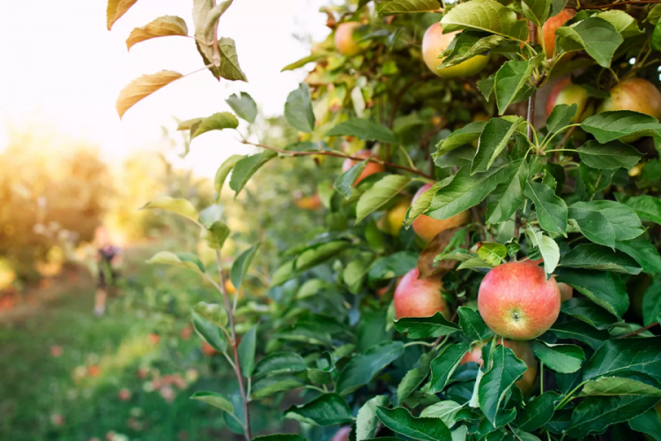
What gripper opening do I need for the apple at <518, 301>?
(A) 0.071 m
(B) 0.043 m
A
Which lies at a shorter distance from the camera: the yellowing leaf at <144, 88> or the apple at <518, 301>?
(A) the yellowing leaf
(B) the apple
B
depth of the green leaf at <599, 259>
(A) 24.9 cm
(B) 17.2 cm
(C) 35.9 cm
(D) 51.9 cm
D
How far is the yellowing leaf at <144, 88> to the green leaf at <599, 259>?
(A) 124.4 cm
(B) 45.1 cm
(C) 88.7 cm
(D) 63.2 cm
B
